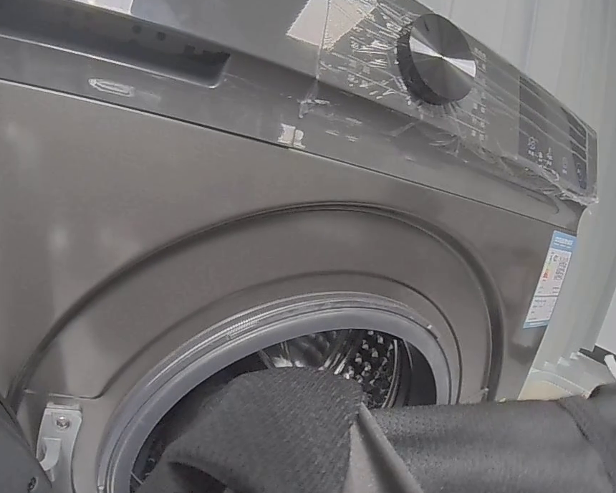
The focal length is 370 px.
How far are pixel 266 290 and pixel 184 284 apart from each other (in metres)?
0.051

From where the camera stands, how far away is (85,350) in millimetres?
193

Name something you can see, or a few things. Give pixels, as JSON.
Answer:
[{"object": "garment", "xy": [485, 470]}]

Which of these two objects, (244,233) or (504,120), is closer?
(244,233)

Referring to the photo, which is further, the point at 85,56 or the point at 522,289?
the point at 522,289

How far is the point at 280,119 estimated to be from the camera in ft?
0.622

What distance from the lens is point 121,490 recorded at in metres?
0.224

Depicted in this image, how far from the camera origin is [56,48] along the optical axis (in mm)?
136

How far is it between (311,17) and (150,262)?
0.159 meters

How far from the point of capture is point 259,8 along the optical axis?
163mm

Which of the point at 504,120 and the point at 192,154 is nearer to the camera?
the point at 192,154

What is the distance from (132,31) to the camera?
0.474ft

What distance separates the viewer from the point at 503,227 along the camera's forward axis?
11.85 inches

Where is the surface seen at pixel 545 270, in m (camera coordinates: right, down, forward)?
(0.253, 0.031, 0.358)

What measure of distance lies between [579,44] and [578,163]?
4.414ft

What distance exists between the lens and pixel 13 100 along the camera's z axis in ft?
0.445

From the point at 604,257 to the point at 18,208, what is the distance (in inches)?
93.70

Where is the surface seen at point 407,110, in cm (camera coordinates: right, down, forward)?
(6.1, -8.3, 21.3)
